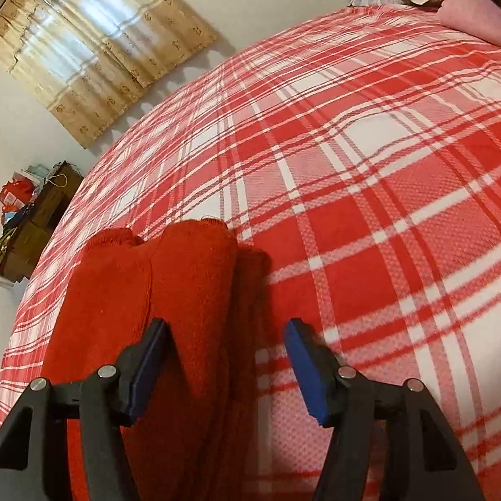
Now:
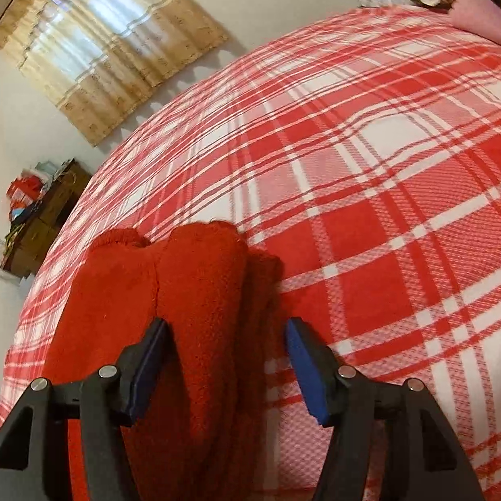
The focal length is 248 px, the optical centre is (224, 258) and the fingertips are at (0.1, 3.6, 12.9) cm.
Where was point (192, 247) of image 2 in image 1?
[184, 245]
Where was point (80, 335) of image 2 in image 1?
[77, 334]
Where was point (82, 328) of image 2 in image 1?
[78, 326]
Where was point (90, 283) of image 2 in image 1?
[86, 283]
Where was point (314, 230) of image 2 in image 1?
[300, 226]
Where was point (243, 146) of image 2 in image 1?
[232, 147]
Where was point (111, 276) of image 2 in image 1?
[106, 275]
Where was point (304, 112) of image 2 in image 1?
[292, 113]
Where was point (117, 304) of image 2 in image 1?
[113, 302]
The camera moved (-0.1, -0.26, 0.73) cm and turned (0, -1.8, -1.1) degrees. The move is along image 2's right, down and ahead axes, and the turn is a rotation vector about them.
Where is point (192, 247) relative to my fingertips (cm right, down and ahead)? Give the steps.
Match in image 1: (184, 245)
Lens distortion: small
Without the rotation = (184, 245) rotated by (0, 1.8, 1.1) degrees = (192, 244)
Disparity in y = 244 − 247 = -3 px, too small to triangulate
Depth ≈ 13.8 cm
Right of the camera = (x − centre x) × depth / focal length = (192 − 224) × 13.8 / 248 = -1.8 cm
Down from the camera = (y − centre y) × depth / focal length = (247 − 258) × 13.8 / 248 = -0.6 cm
From the fingertips = (right, down, depth) − fingertips = (-1.8, -0.6, 13.8) − (0.1, 3.6, 12.9) = (-1.9, -4.2, 0.9) cm
Between the fingers? no
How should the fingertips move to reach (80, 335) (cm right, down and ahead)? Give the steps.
Match in image 1: (77, 334)
Lens distortion: too large to triangulate
Depth ≈ 14.7 cm
Right of the camera ≈ -10.1 cm
Down from the camera ≈ 5.4 cm
From the fingertips = (right, down, depth) − fingertips = (-10.1, 5.4, 14.7) − (0.1, 3.6, 12.9) = (-10.2, 1.8, 1.8) cm
Between the fingers? no
